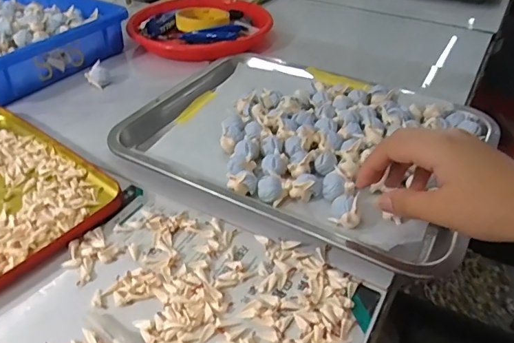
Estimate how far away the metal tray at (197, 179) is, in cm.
47.8
